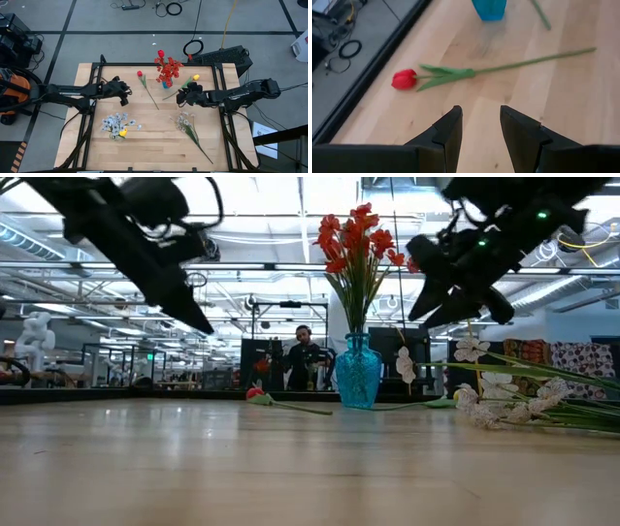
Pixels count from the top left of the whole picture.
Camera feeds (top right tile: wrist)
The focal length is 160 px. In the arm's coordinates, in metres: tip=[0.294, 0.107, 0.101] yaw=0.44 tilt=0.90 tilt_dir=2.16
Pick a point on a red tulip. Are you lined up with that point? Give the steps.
Red tulip: at (404, 79)
Where the gripper would land, going straight down: (492, 145)
Error right in the picture: about -0.133 m
Error up in the picture: about 0.106 m
Picture right, in the arm's axes = (cos(yaw), sin(yaw)) = (cos(0.44), sin(0.44)) = (0.905, 0.426)
Picture up, in the arm's axes = (-sin(yaw), cos(yaw)) = (-0.426, 0.905)
Move = error right * picture right + error up * picture up = -0.133 * (0.905, 0.426) + 0.106 * (-0.426, 0.905) = (-0.166, 0.039) m
Goal = tip + move = (0.294, 0.107) + (-0.166, 0.039) = (0.128, 0.146) m
Length of the move = sqrt((-0.166)^2 + 0.039^2) = 0.171 m
Lined up (within 0.02 m)? 0.171 >= 0.02, so no
